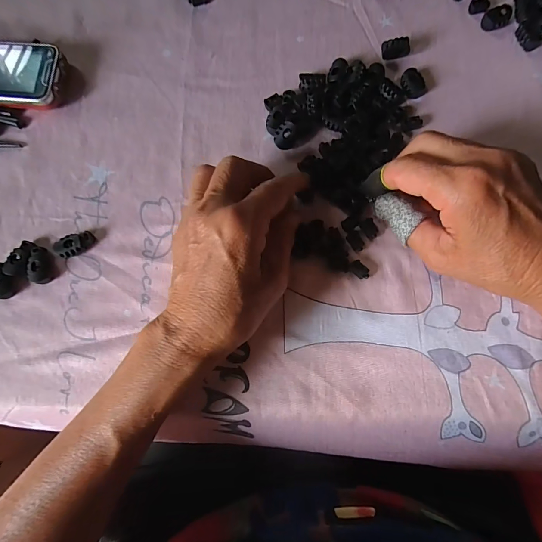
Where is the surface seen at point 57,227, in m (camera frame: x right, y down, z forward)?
(-0.172, -0.034, 0.281)

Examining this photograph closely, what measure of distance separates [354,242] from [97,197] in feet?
0.69

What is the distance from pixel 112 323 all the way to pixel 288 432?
0.16 metres

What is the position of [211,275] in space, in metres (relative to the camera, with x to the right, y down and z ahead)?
(-0.035, 0.003, 0.202)

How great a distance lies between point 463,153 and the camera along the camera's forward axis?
0.20 meters

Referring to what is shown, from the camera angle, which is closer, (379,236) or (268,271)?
(268,271)

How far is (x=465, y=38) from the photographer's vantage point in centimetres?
27.7

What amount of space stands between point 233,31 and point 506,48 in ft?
0.76

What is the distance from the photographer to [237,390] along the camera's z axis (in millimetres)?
245

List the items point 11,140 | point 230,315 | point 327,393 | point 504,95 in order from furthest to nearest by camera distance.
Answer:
point 11,140, point 504,95, point 327,393, point 230,315

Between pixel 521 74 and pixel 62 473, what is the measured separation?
1.409 ft

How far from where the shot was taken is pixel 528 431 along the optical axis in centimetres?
22.8

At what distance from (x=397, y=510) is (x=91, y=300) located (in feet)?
0.91

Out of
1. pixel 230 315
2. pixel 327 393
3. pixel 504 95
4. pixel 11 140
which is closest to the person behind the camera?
pixel 230 315

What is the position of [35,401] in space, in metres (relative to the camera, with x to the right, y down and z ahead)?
(-0.174, 0.097, 0.257)

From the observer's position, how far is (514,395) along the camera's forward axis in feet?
0.75

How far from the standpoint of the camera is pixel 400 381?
0.24m

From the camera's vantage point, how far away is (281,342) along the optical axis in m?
0.25

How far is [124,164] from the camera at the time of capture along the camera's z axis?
28.7 cm

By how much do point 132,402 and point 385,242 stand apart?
20.2 centimetres

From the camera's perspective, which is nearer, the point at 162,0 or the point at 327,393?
the point at 327,393

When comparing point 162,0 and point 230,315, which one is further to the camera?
point 162,0

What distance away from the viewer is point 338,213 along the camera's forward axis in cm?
25.9
